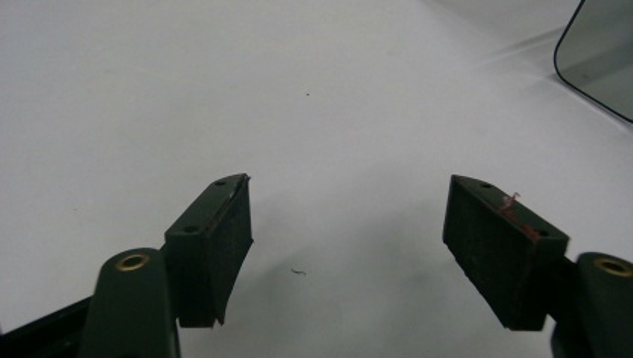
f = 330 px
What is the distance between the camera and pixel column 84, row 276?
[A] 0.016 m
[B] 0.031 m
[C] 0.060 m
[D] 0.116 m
D
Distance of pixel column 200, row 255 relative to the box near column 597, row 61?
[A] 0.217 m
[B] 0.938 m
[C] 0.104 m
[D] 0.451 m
A
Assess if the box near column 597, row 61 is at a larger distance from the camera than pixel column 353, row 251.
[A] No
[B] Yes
B
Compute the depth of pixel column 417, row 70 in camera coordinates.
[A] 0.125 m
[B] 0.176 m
B
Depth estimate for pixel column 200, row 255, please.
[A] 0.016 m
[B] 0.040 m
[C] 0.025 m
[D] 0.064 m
D
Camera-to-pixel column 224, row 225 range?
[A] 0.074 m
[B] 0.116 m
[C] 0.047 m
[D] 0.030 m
A
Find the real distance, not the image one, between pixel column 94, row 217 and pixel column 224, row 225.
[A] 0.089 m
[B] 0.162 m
A
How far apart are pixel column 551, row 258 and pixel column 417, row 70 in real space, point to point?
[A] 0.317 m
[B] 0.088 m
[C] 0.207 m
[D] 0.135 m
D
